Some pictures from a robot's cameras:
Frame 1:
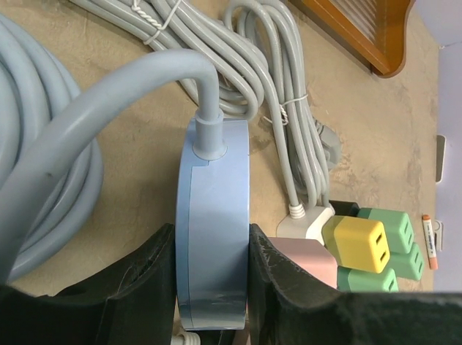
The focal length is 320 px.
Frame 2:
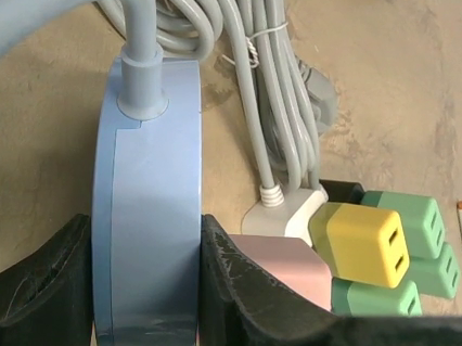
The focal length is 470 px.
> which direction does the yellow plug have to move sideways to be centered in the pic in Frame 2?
Left.
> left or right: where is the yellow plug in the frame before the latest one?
Right.
